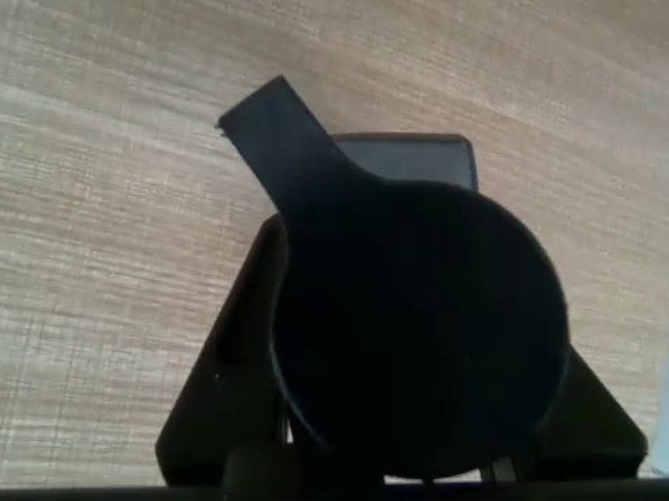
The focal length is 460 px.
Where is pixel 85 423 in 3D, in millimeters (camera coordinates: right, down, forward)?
(-83, 58, 152)

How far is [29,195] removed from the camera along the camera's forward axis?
0.143 metres

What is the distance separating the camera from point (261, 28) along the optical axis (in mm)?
168

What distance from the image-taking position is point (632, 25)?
9.20 inches

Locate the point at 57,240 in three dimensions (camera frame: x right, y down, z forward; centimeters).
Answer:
(-9.0, -0.3, 14.7)

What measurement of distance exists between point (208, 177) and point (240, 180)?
0.038 ft

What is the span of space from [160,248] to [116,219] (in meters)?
0.017

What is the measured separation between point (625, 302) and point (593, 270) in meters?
0.028

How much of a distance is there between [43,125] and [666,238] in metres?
0.291

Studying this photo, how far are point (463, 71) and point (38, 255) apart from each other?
0.179 metres

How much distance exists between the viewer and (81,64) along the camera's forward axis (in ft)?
0.484

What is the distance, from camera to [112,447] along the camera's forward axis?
15.5 cm

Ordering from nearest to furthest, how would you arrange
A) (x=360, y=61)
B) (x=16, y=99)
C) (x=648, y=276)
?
(x=16, y=99) < (x=360, y=61) < (x=648, y=276)

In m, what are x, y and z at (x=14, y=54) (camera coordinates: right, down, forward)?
(-0.100, -0.062, 0.141)

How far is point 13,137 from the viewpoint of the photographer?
14.1 cm

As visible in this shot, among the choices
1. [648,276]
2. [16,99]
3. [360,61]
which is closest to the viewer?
[16,99]

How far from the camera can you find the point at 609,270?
0.759 feet

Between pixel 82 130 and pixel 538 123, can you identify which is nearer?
pixel 82 130

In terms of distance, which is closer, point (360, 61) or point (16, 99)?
point (16, 99)

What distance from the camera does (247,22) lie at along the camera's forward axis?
0.545 ft

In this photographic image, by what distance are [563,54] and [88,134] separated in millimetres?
209

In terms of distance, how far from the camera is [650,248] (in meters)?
0.241

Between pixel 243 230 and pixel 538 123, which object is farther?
pixel 538 123
